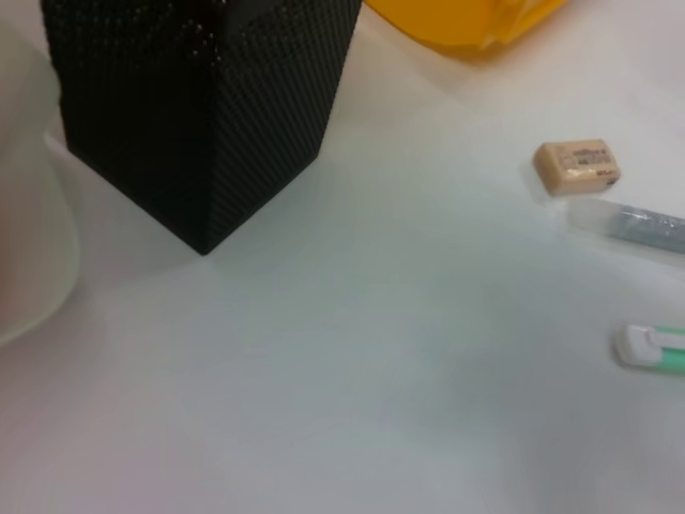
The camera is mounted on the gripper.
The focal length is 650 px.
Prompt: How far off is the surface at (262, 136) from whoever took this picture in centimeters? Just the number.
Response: 21.6

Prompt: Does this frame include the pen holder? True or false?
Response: True.

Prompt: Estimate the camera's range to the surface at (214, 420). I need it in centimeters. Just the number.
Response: 21.4

